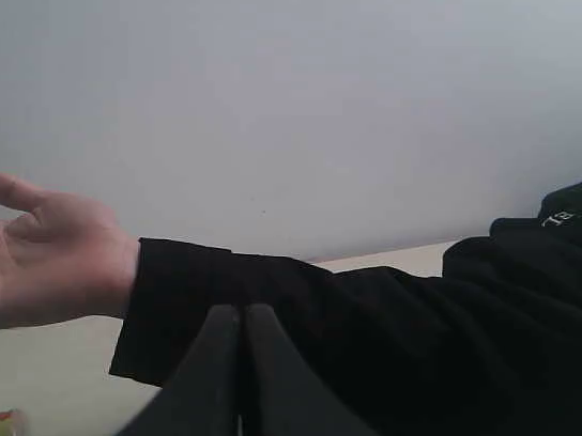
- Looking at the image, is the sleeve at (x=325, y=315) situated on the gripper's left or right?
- Right
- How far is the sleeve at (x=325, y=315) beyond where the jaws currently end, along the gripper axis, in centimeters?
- 15.0 cm
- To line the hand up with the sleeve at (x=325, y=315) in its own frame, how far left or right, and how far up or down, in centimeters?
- 4.9 cm to the right, 9.0 cm down
